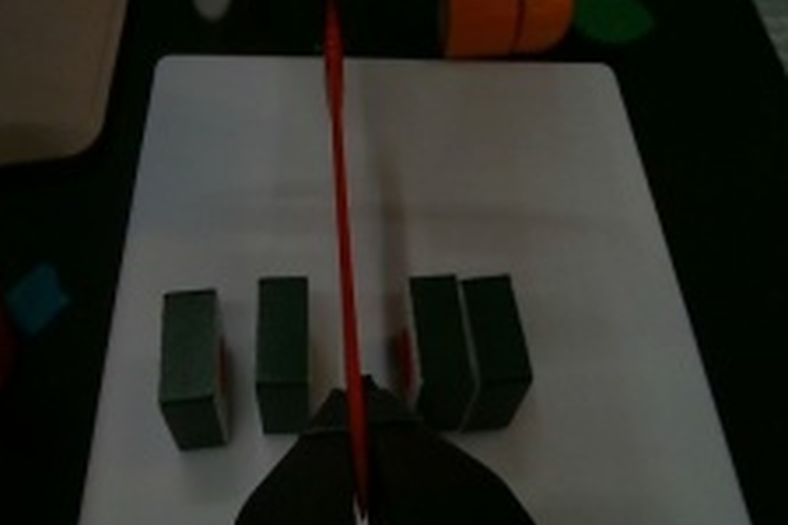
[request] What gripper opening do I need for the sushi at (x=285, y=355)?
1) 2.0 inches
2) 0.7 inches
3) 1.2 inches
[reply] 2) 0.7 inches
[request] Which one's nearer, the white cutting board at (x=379, y=204) or the sushi at (x=285, y=355)?
1) the sushi
2) the white cutting board
[reply] 1) the sushi
[request] What's the depth of the orange toy at (x=506, y=5) in this frame?
1) 6.4 inches
2) 12.1 inches
[reply] 2) 12.1 inches
